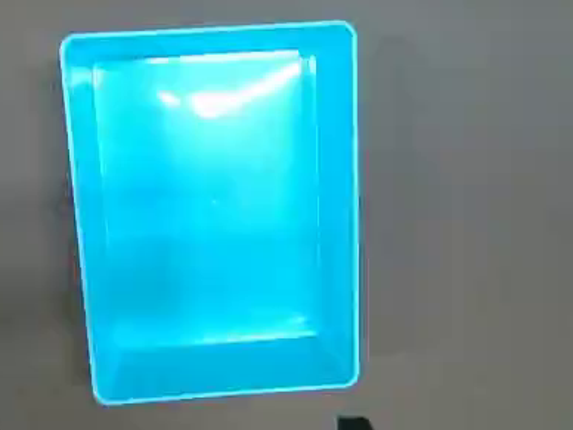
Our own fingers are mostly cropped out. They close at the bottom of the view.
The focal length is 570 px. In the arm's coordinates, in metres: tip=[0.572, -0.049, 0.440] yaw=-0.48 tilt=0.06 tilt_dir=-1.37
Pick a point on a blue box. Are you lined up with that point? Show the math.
Blue box: pixel (211, 213)
Where the gripper would land: (183, 209)
Error right in the picture ~ 0.029 m
Error up in the picture ~ -0.005 m
Picture right, in the arm's axes = (cos(yaw), sin(yaw)) = (cos(-0.48), sin(-0.48)) = (0.887, -0.462)
Picture up, in the arm's axes = (-sin(yaw), cos(yaw)) = (0.462, 0.887)
Move = error right * picture right + error up * picture up = 0.029 * (0.887, -0.462) + (-0.005) * (0.462, 0.887) = (0.023, -0.018) m
Goal = tip + move = (0.572, -0.049) + (0.023, -0.018) = (0.595, -0.067) m
Length of the move = sqrt(0.023**2 + (-0.018)**2) = 0.029 m
Lined up (within 0.02 m)? 0.029 >= 0.02, so no
